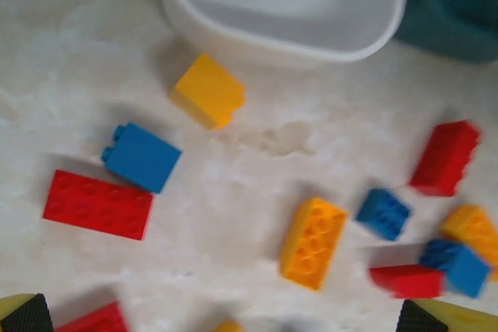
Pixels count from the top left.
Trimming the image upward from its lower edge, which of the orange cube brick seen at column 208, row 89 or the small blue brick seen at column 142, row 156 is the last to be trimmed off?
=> the orange cube brick
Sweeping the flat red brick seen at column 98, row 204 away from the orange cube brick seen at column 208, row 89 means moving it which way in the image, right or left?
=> left
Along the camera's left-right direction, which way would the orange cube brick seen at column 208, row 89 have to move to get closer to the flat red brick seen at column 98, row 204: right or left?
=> left
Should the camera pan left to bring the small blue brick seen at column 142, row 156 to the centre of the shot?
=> yes
